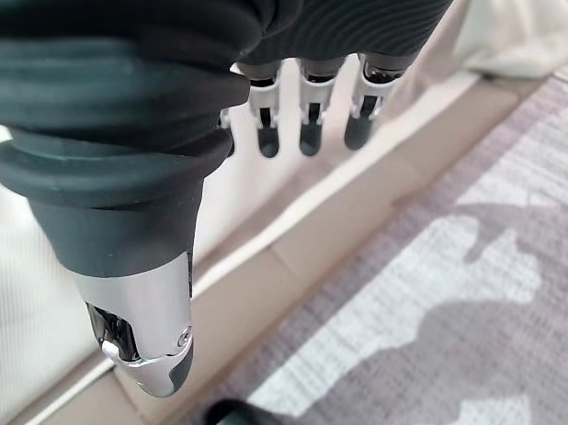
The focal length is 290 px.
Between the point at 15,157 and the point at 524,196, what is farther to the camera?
the point at 524,196

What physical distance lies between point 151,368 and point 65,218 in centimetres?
4.6

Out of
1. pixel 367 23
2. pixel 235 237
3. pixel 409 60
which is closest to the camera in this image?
pixel 367 23

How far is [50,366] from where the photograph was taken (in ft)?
0.74

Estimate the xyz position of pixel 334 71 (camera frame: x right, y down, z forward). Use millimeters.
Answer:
(20, -58, 123)

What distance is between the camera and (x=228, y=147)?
0.07 m

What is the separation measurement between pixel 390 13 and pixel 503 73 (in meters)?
0.53

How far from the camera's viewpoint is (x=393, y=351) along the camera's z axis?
0.50 m

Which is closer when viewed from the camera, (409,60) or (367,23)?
(367,23)

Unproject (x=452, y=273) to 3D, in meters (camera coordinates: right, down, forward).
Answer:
(0.323, 0.118, 0.573)

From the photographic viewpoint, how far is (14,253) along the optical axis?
191 mm

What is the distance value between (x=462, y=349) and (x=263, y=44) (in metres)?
0.59

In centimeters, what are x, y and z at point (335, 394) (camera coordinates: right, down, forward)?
(8.5, 29.9, 47.0)

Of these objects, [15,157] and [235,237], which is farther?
[235,237]

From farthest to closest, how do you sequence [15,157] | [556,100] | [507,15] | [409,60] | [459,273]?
[556,100] > [459,273] > [507,15] > [409,60] > [15,157]

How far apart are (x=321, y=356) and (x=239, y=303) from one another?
10.38 inches

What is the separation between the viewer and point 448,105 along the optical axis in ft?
1.48

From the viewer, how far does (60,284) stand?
0.683ft

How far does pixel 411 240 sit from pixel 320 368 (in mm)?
310

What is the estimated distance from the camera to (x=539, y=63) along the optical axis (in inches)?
19.01

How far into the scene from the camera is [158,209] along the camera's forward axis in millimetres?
54

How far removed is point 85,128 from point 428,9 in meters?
0.08

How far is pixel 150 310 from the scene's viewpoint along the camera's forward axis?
63mm
